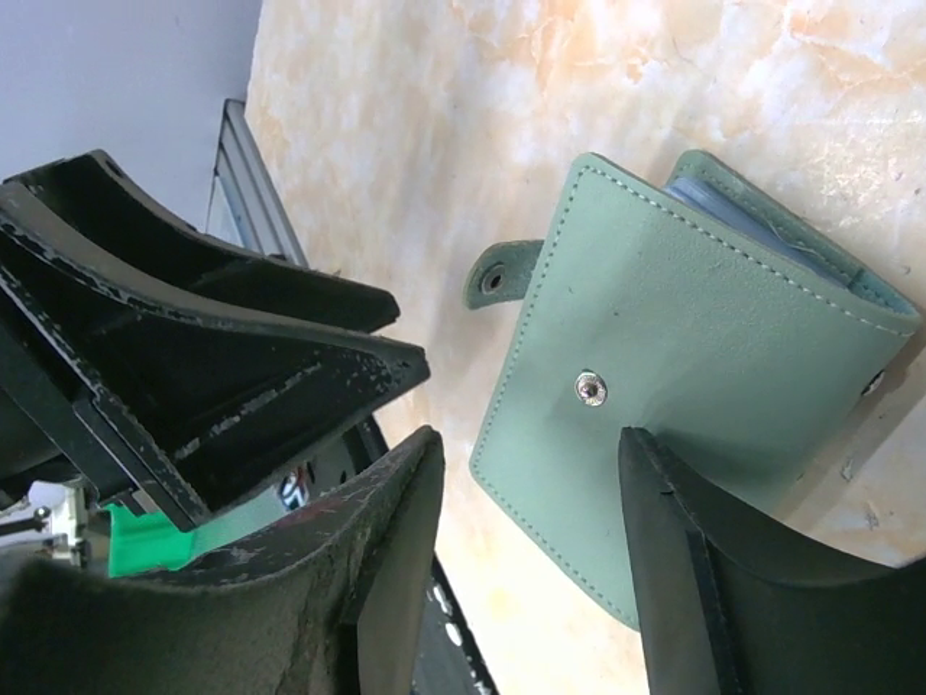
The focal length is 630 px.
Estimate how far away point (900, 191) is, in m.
0.13
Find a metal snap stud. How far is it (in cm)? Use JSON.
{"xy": [589, 384], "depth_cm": 15.3}
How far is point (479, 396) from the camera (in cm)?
25.2
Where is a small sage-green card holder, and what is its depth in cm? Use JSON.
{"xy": [709, 332], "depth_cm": 13.1}
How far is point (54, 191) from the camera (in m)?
0.20
